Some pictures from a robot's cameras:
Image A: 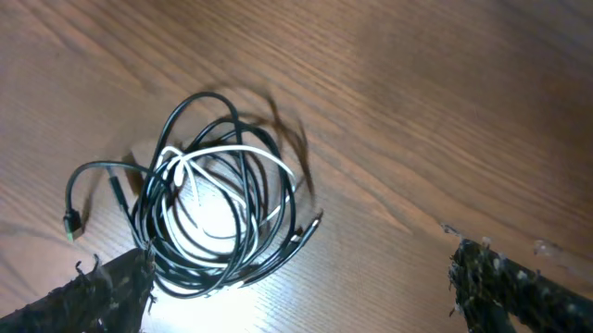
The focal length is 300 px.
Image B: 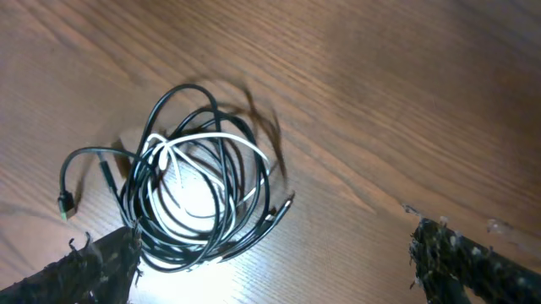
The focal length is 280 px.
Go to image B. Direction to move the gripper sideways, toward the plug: left.
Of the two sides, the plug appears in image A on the left.
